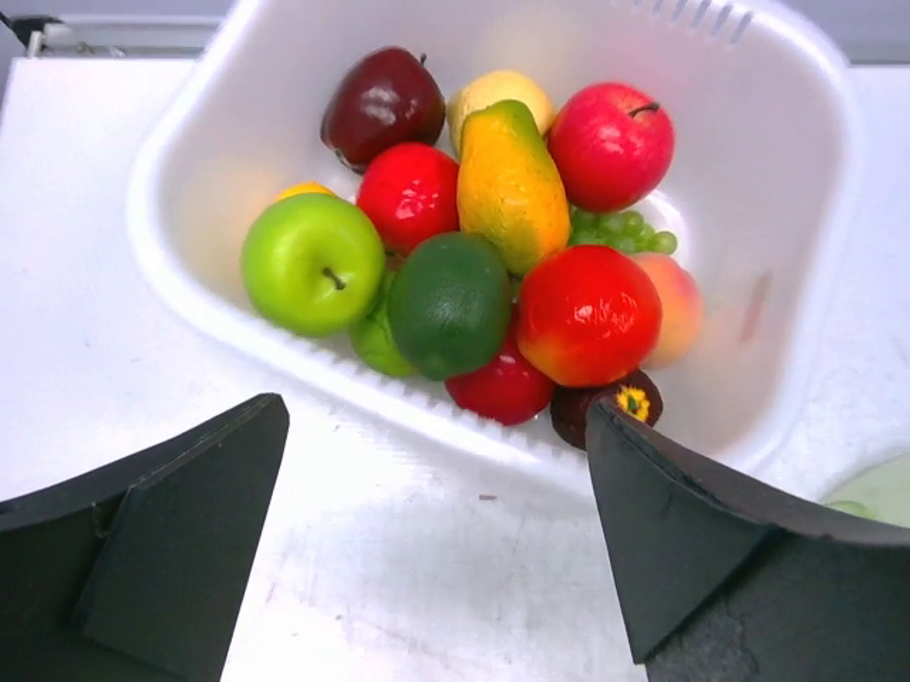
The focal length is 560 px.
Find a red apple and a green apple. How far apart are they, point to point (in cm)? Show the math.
Red apple: pixel (610, 144), depth ~ 34.1 cm
Green apple: pixel (310, 263), depth ~ 29.2 cm
Difference in the image plane ~ 18.9 cm
Depth difference = 34.1 - 29.2 = 4.9 cm
Straight-line distance = sqrt(difference in the image plane**2 + depth difference**2) = sqrt(18.9**2 + 4.9**2) = 19.5 cm
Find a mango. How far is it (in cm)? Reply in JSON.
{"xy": [508, 182], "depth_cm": 31.6}
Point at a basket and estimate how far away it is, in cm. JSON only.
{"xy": [796, 171], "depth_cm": 31.3}
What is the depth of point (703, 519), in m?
0.080
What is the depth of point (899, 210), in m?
0.434
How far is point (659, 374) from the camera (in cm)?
38.9
